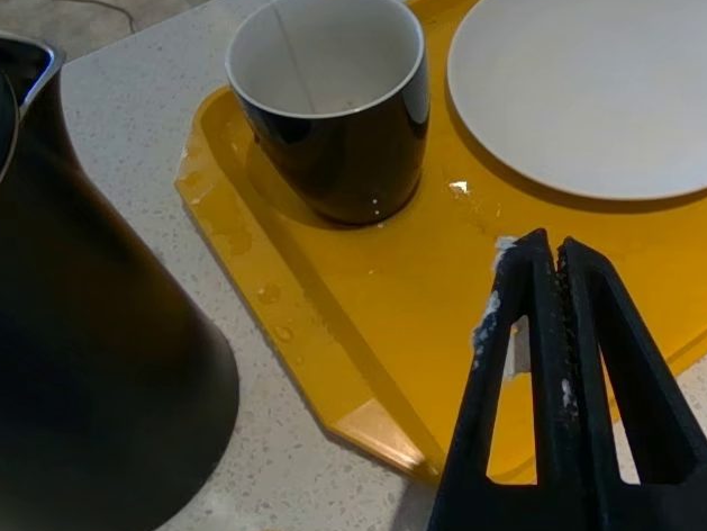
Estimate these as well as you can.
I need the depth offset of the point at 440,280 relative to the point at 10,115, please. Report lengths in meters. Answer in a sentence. The gap is 0.156 m.
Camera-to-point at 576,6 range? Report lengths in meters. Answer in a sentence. It's roughly 0.465 m from the lens.
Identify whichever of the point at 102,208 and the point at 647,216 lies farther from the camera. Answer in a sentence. The farther one is the point at 647,216.
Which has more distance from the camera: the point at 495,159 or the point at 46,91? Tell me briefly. the point at 495,159
